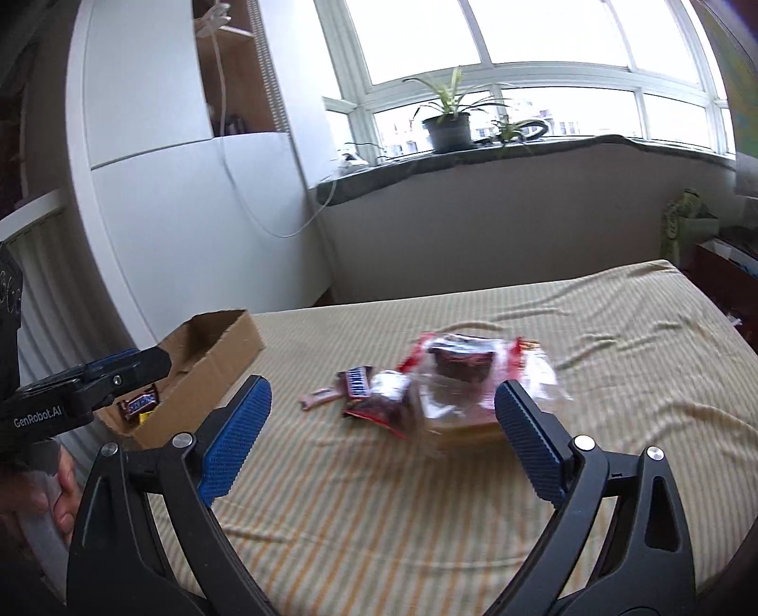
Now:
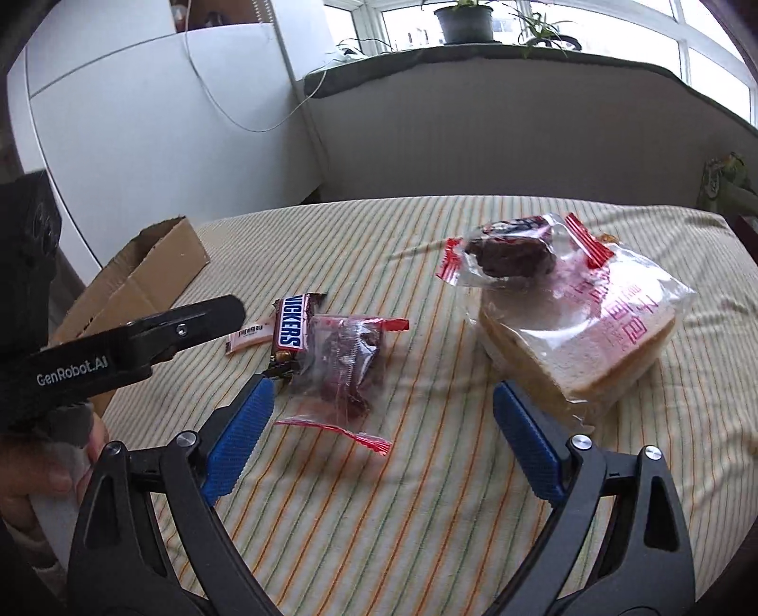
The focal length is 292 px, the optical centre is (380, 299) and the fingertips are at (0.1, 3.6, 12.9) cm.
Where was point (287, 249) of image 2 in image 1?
[332, 338]
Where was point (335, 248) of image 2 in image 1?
[371, 337]
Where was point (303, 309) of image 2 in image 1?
[363, 375]
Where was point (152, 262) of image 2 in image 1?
[225, 344]
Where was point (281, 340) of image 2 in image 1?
[353, 394]
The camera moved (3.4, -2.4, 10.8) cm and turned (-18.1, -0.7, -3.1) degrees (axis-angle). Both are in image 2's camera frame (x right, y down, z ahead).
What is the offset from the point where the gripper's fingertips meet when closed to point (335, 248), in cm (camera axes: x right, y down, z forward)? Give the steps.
In image 1: (371, 337)
Lens distortion: small
Without the rotation = (371, 337) rotated by (18.1, 0.7, 3.1) degrees = (375, 243)
Shift in x = 375 − 335 = 40 px
Pixels from centre = 375 − 380 = -5 px
Depth = (focal length × move right − pixels from centre × move ahead) ÷ shift = (292 × 3.4 − (-5) × 10.8) ÷ 40 = (992.8 − (-54)) ÷ 40 = 1046.8 ÷ 40 = 26.2 cm
Right of the camera ≈ -4.2 cm
Down from the camera ≈ -4.7 cm
From the fingertips = (right, down, depth) − fingertips = (-4.2, -4.7, 26.2) − (0.1, 3.6, 12.9) = (-4.3, -8.3, 13.3) cm
Would the fingertips close on that exact spot? no
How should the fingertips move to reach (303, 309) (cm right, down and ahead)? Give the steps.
In image 1: (363, 375)
Lens distortion: small
Without the rotation = (363, 375) rotated by (18.1, 0.7, 3.1) degrees = (366, 280)
Shift in x = 366 − 303 = 63 px
Pixels from centre = 366 − 380 = -14 px
Depth = (focal length × move right − pixels from centre × move ahead) ÷ shift = (292 × 3.4 − (-14) × 10.8) ÷ 63 = (992.8 − (-151.2)) ÷ 63 = 1144 ÷ 63 = 18.2 cm
Right of the camera = (x − centre x) × depth ÷ focal length = (303 − 380) × 18.2 ÷ 292 = -4.8 cm
Down from the camera = (y − centre y) × depth ÷ focal length = (309 − 299) × 18.2 ÷ 292 = 0.6 cm
From the fingertips = (right, down, depth) − fingertips = (-4.8, 0.6, 18.2) − (0.1, 3.6, 12.9) = (-4.9, -3.0, 5.3) cm
Would the fingertips close on that exact spot? no
